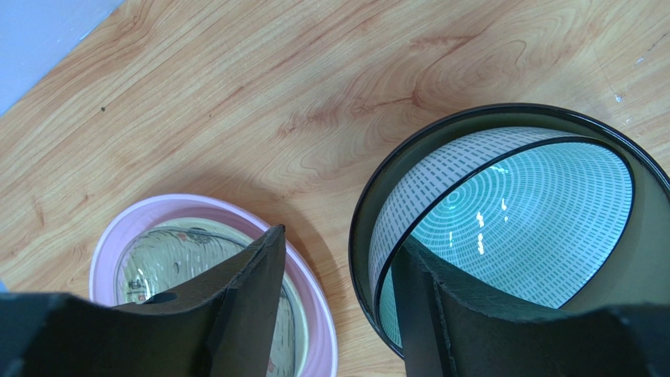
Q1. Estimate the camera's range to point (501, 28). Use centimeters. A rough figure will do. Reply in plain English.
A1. Point (501, 28) has a depth from the camera of 18 centimeters.

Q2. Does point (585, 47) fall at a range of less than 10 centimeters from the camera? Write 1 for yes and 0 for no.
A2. 0

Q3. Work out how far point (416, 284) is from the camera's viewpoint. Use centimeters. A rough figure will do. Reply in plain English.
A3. Relative to the camera, point (416, 284) sits at a depth of 9 centimeters.

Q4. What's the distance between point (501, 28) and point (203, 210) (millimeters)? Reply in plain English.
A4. The segment joining point (501, 28) and point (203, 210) has a length of 204 millimeters.

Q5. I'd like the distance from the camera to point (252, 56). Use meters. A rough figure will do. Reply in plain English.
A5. Point (252, 56) is at a depth of 0.21 meters.

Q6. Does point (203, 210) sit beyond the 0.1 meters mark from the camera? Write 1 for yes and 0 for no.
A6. 1

